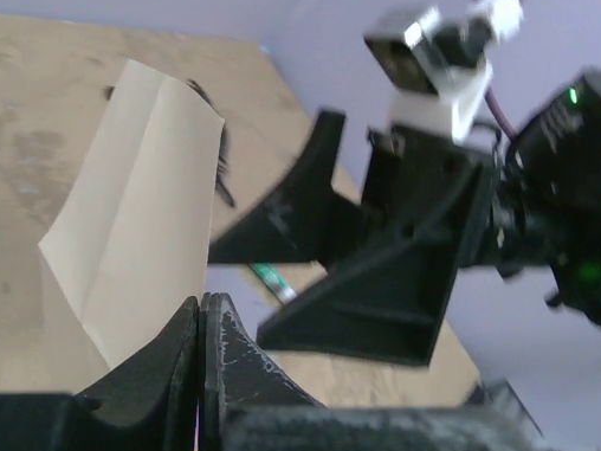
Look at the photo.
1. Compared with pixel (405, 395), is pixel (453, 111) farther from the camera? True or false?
false
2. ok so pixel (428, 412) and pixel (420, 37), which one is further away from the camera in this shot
pixel (420, 37)
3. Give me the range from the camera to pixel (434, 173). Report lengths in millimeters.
approximately 241 mm
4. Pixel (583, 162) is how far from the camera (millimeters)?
approximately 274 mm
